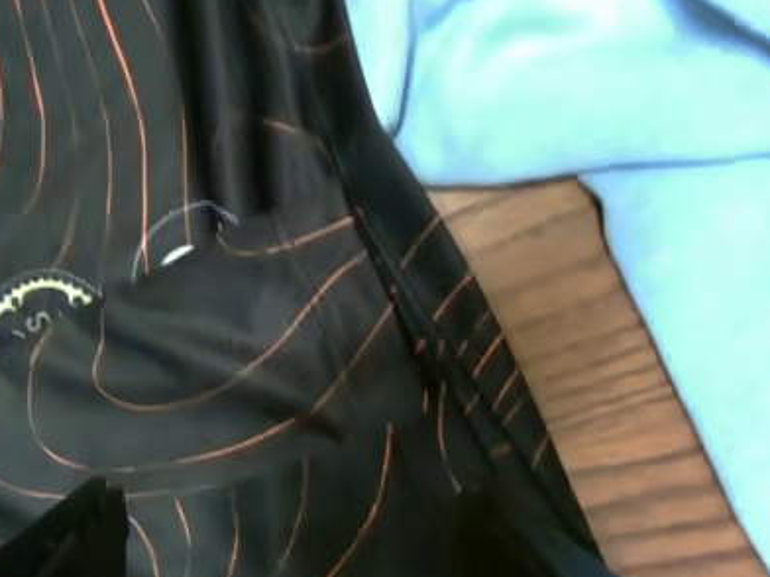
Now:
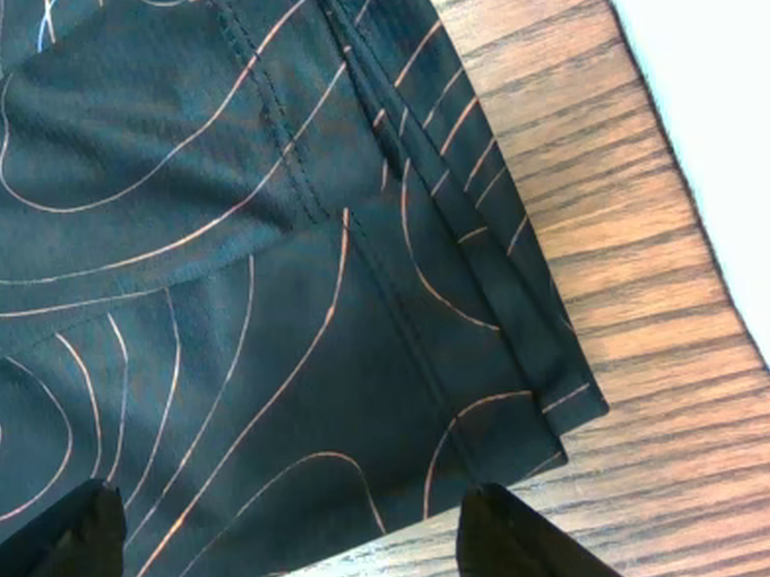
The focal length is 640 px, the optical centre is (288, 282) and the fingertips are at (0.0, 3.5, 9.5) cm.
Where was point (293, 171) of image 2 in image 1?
[346, 393]
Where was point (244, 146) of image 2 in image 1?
[305, 370]
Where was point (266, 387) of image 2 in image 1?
[314, 575]
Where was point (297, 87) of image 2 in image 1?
[352, 323]
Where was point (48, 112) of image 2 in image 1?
[138, 328]
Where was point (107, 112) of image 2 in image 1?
[189, 332]
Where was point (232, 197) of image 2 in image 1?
[292, 410]
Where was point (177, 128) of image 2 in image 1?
[249, 349]
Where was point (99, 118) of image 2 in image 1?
[182, 336]
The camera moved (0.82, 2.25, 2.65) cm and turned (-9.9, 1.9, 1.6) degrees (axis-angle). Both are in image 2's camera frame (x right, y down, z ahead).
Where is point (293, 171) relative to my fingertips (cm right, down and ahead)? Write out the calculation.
In image 1: (346, 393)
Lens distortion: small
Without the rotation = (346, 393) rotated by (9.9, -1.9, -1.6) degrees = (325, 280)
Parallax in y = 280 - 171 = 109 px
Pixels from centre = 280 - 282 = -2 px
Depth = (focal length * move down - pixels from centre * move ahead) / parallax = (640 * 2.25 - (-2) * 2.65) / 109 = (1440 - (-5.3)) / 109 = 1445.3 / 109 = 13.3 cm
Right of the camera = (x - centre x) * depth / focal length = (293 - 288) * 13.3 / 640 = 0.1 cm
Down from the camera = (y - centre y) * depth / focal length = (171 - 282) * 13.3 / 640 = -2.3 cm
From the fingertips = (right, down, depth) - fingertips = (0.1, -2.3, 13.3) - (0.0, 3.5, 9.5) = (0.1, -5.8, 3.8) cm
Between the fingers? no
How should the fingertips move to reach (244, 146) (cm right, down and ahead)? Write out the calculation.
In image 1: (305, 370)
Lens distortion: small
Without the rotation = (305, 370) rotated by (9.9, -1.9, -1.6) degrees = (285, 259)
Parallax in y = 259 - 146 = 113 px
Pixels from centre = 259 - 282 = -23 px
Depth = (focal length * move down - pixels from centre * move ahead) / parallax = (640 * 2.25 - (-23) * 2.65) / 113 = (1440 - (-60.95)) / 113 = 1500.95 / 113 = 13.3 cm
Right of the camera = (x - centre x) * depth / focal length = (244 - 288) * 13.3 / 640 = -0.9 cm
Down from the camera = (y - centre y) * depth / focal length = (146 - 282) * 13.3 / 640 = -2.8 cm
From the fingertips = (right, down, depth) - fingertips = (-0.9, -2.8, 13.3) - (0.0, 3.5, 9.5) = (-0.9, -6.3, 3.8) cm
Between the fingers? no
